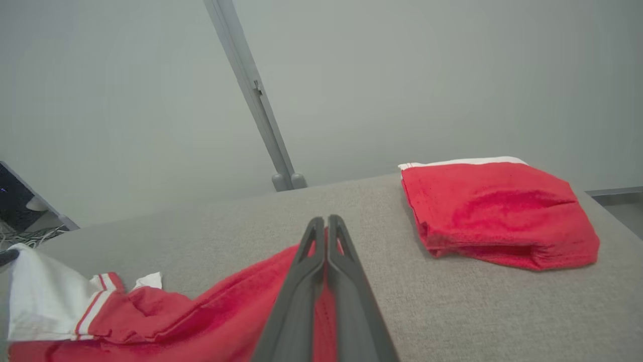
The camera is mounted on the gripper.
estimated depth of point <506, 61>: 482 mm
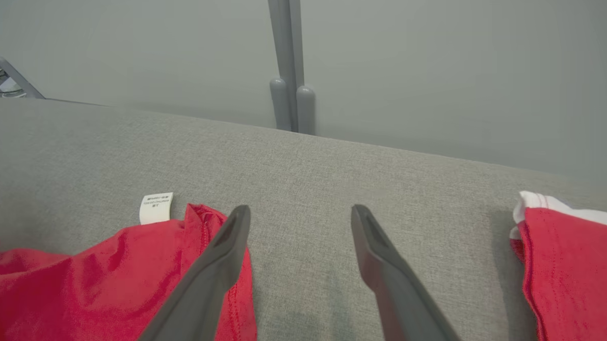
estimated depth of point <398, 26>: 399 mm
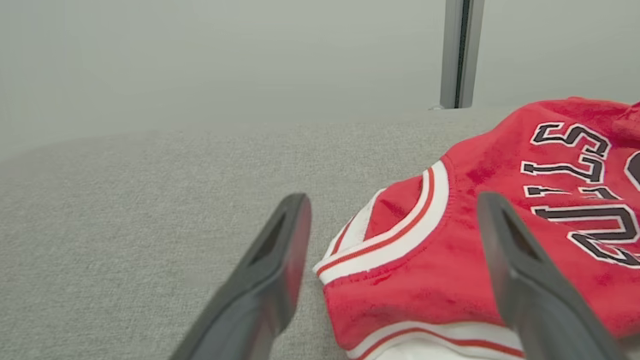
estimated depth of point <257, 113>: 808 mm
